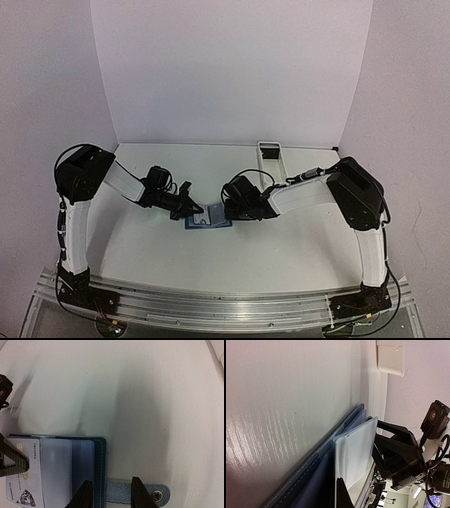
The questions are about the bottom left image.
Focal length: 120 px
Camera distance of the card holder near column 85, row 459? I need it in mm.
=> 107 mm, roughly.
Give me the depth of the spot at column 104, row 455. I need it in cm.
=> About 11.0 cm.
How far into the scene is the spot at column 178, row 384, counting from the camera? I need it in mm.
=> Depth: 109 mm.
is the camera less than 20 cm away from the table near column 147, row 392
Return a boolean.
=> true
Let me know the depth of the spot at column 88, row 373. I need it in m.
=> Estimated at 0.137 m.
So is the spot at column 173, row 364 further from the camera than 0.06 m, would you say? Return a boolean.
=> true
